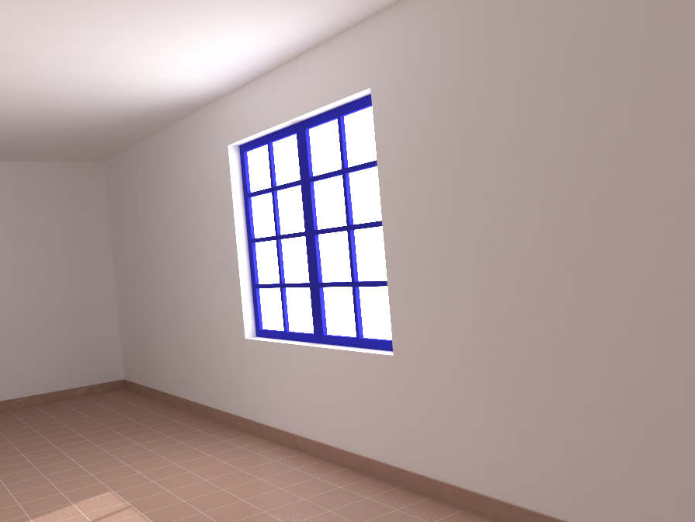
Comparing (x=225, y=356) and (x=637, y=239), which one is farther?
(x=225, y=356)

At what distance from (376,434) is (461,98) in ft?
6.21

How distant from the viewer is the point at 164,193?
6.14 m

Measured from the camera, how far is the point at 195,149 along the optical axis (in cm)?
552

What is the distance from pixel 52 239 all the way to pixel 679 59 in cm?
638

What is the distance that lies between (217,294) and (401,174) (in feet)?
7.83

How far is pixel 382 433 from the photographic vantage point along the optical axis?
3.82m

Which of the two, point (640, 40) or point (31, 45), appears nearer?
point (640, 40)

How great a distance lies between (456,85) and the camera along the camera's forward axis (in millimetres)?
3170

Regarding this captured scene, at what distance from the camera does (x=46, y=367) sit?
7.04 meters

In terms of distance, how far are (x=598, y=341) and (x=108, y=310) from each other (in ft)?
19.6

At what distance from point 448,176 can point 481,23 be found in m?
0.69

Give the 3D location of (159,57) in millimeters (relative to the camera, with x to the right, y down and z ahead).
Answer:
(-1085, -1177, 3958)

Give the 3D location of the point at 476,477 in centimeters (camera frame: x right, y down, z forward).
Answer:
(61, 102, 326)

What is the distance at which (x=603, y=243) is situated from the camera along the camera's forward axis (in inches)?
103

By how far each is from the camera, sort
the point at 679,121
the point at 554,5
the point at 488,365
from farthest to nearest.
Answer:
the point at 488,365
the point at 554,5
the point at 679,121

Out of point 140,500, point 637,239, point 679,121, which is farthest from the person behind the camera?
point 140,500

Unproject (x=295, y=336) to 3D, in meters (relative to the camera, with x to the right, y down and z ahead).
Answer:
(-0.35, 0.52, 4.68)

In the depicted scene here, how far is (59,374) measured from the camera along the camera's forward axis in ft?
23.3

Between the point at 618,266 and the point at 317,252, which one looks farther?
the point at 317,252

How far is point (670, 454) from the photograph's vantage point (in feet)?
8.11

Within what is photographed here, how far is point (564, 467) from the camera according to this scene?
2846mm

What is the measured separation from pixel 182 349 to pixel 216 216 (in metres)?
1.44
